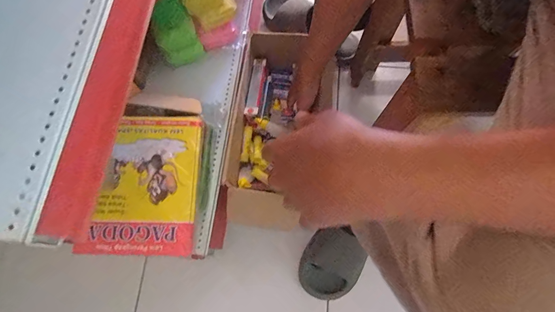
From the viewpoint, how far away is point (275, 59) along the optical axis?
75.7 centimetres

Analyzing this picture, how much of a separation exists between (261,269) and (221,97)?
457mm

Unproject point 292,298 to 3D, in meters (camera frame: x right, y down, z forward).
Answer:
(0.036, 0.348, 0.748)

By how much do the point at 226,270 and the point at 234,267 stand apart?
23 mm

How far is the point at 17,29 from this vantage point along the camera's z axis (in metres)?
0.44

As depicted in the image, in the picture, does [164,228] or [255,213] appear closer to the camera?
[164,228]

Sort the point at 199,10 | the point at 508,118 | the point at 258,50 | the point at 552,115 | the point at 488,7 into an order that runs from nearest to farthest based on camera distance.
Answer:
the point at 552,115 < the point at 508,118 < the point at 488,7 < the point at 199,10 < the point at 258,50

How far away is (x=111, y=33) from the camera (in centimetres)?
30.8

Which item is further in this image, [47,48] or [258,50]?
[258,50]

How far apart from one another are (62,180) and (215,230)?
36.5 cm

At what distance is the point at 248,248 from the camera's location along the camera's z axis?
0.85 metres

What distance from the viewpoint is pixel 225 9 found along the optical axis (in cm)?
65.4

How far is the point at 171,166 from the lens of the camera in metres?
0.49

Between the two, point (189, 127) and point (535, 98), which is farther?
point (189, 127)

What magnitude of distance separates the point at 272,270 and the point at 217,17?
0.62m

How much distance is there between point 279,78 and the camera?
2.523 ft

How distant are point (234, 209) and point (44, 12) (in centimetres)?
43.7

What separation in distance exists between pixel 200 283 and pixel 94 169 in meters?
0.60

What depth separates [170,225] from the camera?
0.46 m

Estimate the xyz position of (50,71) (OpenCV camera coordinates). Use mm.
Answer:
(-372, -138, 497)

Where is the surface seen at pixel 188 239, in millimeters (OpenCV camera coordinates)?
(-139, 130, 471)

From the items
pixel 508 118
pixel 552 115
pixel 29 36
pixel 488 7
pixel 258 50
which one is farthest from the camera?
pixel 258 50

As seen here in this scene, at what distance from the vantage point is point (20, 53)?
0.45 meters
